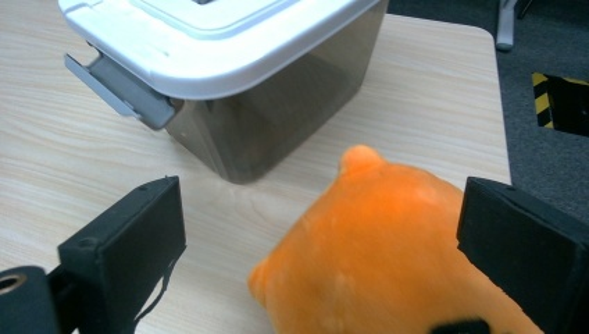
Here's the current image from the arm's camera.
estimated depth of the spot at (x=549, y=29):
1562mm
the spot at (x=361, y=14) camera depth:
222mm
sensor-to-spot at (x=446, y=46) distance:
389mm
